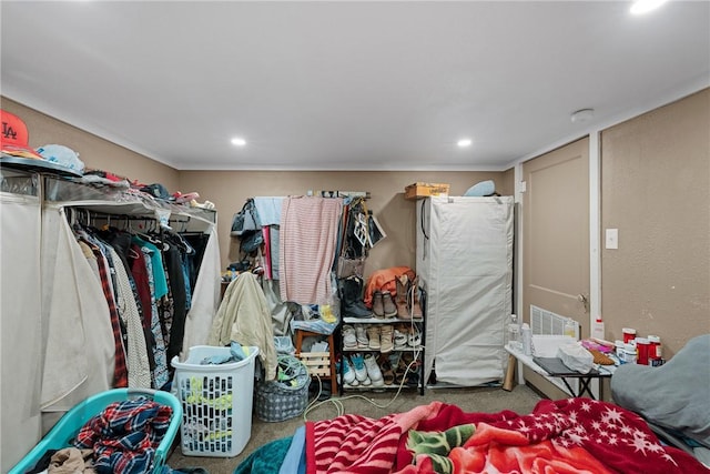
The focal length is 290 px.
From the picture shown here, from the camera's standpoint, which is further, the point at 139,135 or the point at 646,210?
the point at 139,135

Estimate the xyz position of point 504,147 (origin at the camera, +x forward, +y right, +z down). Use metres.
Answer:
(2.58, 1.32, -0.80)

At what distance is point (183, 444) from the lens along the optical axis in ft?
6.33

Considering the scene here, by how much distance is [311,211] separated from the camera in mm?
2992

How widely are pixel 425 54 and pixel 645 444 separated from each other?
5.75 ft

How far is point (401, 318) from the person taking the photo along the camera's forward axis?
2748 mm

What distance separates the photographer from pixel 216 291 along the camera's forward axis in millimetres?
2541

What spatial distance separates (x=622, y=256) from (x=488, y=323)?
1234mm

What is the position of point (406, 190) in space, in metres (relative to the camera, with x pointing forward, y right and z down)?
(3.17, 0.56, -0.51)

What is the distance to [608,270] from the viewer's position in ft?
6.53

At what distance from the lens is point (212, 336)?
7.63ft

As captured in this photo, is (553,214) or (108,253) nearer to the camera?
(108,253)

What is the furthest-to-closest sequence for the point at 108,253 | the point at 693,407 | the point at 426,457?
the point at 108,253
the point at 693,407
the point at 426,457

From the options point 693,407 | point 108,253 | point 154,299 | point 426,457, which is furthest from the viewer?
point 154,299

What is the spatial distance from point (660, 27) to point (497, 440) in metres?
1.69

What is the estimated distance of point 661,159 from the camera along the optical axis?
5.45 feet

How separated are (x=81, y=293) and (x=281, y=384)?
1.53 m

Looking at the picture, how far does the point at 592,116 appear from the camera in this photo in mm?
1879

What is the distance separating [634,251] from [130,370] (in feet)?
9.97

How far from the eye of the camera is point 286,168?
3.25 meters

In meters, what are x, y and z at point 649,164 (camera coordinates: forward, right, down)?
(1.73, 1.74, -0.43)

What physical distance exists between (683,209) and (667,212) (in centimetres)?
8
